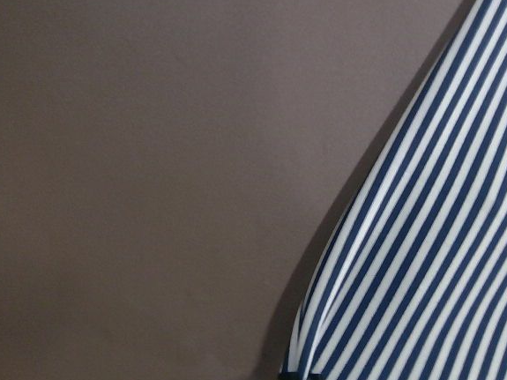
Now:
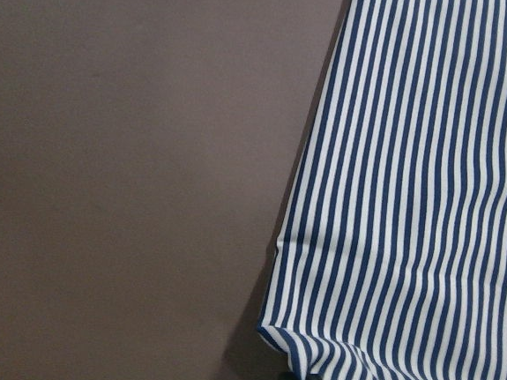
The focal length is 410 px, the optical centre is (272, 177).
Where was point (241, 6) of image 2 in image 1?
out of view
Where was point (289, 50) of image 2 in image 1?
out of view
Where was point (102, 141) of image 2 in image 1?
out of view
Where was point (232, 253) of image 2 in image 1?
[316, 157]
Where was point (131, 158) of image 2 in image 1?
[231, 15]
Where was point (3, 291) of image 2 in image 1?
[47, 123]
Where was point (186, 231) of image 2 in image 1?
[270, 116]
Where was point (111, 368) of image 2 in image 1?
[143, 246]
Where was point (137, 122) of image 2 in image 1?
out of view
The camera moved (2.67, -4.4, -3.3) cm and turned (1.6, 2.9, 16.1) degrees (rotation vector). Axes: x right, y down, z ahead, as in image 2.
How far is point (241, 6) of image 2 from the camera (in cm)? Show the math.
In image 1: out of view, so can't triangulate
Estimated depth: about 21.3 cm
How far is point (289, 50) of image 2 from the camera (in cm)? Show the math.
In image 1: out of view, so can't triangulate
Estimated depth: about 21.2 cm
